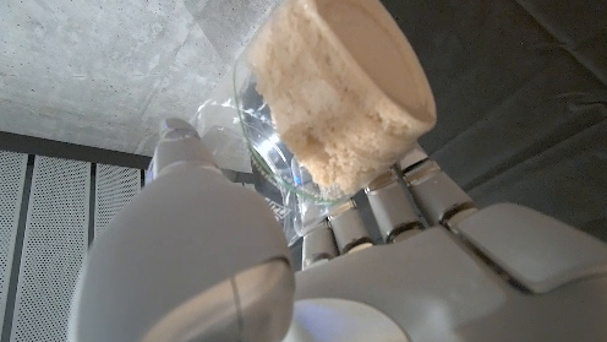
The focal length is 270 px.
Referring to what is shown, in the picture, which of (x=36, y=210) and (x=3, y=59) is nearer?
(x=3, y=59)

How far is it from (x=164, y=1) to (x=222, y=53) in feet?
0.805

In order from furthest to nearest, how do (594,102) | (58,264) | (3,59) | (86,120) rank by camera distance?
(86,120)
(58,264)
(3,59)
(594,102)

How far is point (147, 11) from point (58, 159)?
2.323ft

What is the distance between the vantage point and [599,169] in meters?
0.357

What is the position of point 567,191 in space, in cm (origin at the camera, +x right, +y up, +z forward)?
(38.0, -2.8, 37.6)

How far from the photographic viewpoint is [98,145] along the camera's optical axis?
51.34 inches

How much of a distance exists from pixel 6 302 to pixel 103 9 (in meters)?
0.889

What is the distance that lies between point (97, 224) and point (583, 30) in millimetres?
1532

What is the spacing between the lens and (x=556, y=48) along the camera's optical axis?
1.365 feet

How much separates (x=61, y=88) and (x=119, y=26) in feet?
1.085

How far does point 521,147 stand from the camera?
42.3 cm

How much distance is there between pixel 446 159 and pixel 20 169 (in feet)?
4.720

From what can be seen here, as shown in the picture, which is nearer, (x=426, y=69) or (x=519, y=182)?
(x=519, y=182)

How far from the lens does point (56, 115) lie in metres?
1.110

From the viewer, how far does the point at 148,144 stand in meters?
1.405

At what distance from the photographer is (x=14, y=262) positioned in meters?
0.931

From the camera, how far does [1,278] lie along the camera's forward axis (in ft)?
2.940

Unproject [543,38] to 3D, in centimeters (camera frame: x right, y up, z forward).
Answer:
(38.9, 19.6, 43.0)

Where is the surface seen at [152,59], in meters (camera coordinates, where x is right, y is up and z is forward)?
(-0.561, 0.380, 1.051)

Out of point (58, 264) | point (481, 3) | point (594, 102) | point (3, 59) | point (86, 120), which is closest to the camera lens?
point (594, 102)

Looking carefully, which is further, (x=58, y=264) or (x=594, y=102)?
(x=58, y=264)

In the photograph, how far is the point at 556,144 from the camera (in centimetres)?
39.4
